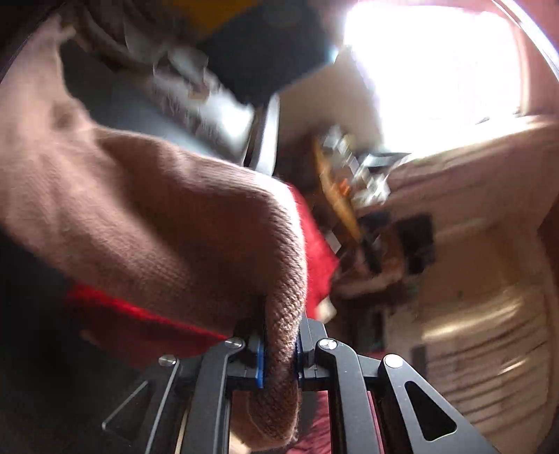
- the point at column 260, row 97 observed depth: 25 inches
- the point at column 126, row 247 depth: 3 inches
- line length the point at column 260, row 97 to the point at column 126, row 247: 30 inches
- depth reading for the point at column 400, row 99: 33 inches
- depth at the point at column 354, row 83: 31 inches
